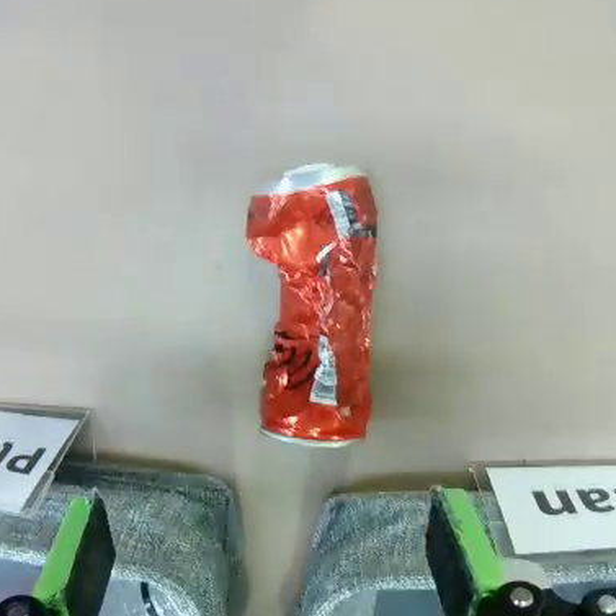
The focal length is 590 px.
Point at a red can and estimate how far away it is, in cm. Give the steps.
Pixel: (314, 219)
Endpoints: (312, 165), (312, 443)
Span in the image = 443 - 165 = 278 px
True span: about 12.2 cm
Distance from the camera = focal length * true span / span in the image = 590 * 12.2 / 278 = 25.9 cm
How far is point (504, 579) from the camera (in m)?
0.10
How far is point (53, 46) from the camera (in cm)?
28.5
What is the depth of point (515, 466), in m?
0.30
